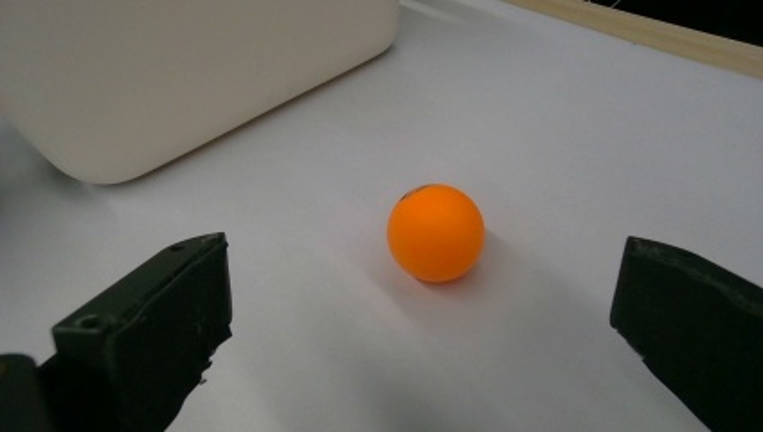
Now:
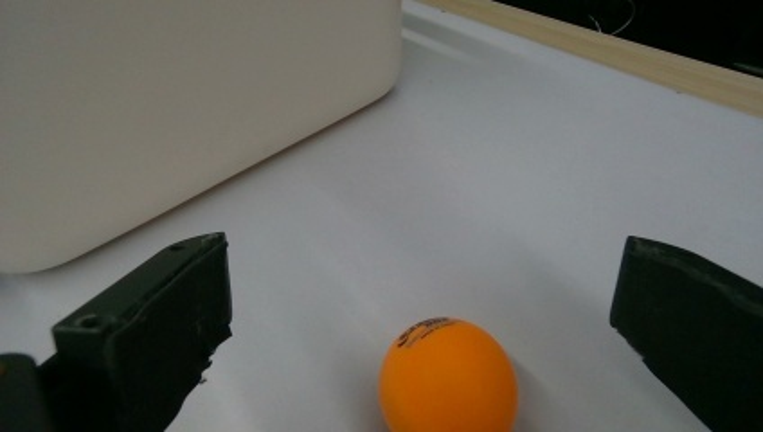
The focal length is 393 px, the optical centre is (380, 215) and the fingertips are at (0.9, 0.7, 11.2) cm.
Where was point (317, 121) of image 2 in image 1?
[330, 70]
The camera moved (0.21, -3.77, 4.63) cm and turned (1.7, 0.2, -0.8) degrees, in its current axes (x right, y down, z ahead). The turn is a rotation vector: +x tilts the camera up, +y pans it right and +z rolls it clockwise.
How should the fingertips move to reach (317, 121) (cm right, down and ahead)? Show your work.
Match in image 1: (330, 70)
Lens distortion: small
Without the rotation = (330, 70) rotated by (-1.7, -0.2, 0.8) degrees = (331, 82)
Disparity in y = 82 - 121 = -39 px
Pixels from centre = 82 - 215 = -133 px
Depth = (focal length * move down - pixels from centre * move ahead) / disparity = (393 * (-3.77) - (-133) * 4.63) / (-39) = (-1481.61 - (-615.79)) / (-39) = -865.82 / (-39) = 22.2 cm
Right of the camera = (x - centre x) * depth / focal length = (317 - 380) * 22.2 / 393 = -3.6 cm
Down from the camera = (y - centre y) * depth / focal length = (121 - 215) * 22.2 / 393 = -5.3 cm
From the fingertips = (right, down, depth) - fingertips = (-3.6, -5.3, 22.2) - (0.9, 0.7, 11.2) = (-4.5, -6.0, 11.0) cm
Would closing now pinch that exact spot? no
